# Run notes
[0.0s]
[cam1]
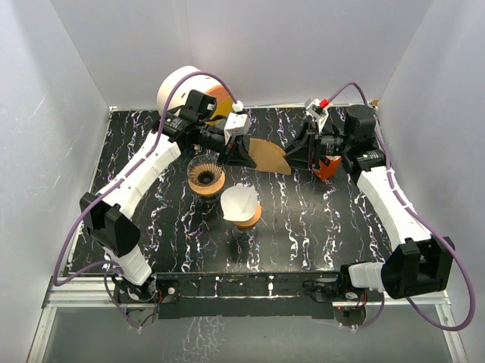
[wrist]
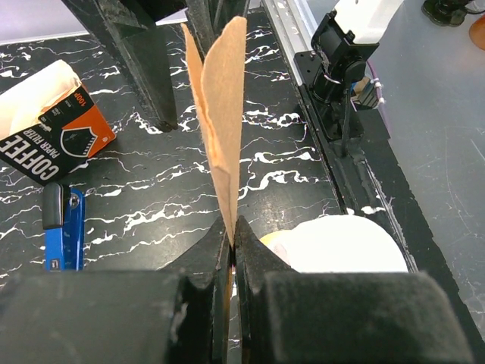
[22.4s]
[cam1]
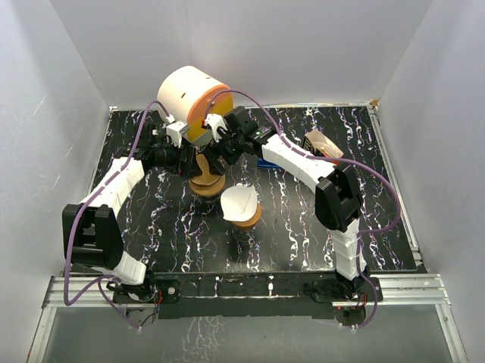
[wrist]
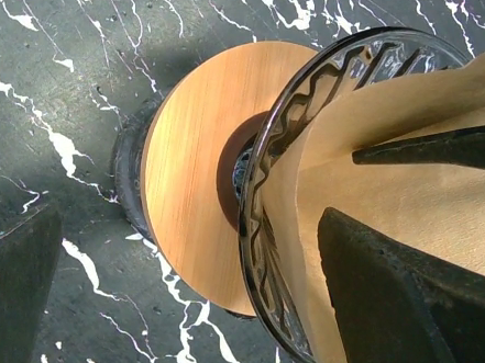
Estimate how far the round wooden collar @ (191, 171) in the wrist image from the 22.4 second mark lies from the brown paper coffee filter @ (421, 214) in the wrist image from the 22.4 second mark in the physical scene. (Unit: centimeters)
Around 8.6 centimeters.
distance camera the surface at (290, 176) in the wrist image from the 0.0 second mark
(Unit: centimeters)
Around 48.3 centimeters.
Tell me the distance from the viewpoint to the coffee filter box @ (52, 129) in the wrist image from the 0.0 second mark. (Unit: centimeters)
Around 38.3 centimeters.
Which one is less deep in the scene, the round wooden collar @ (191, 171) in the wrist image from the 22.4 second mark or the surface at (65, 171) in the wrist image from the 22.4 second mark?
the round wooden collar @ (191, 171) in the wrist image from the 22.4 second mark
